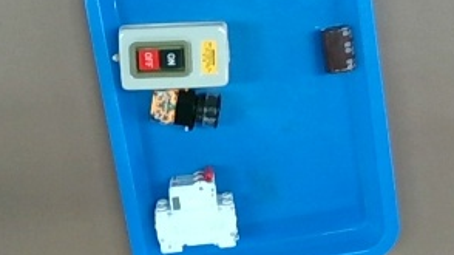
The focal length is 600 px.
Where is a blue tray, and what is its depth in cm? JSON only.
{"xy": [300, 152], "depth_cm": 60.5}
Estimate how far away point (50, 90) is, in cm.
60.1
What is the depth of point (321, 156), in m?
0.605
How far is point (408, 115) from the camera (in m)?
0.597
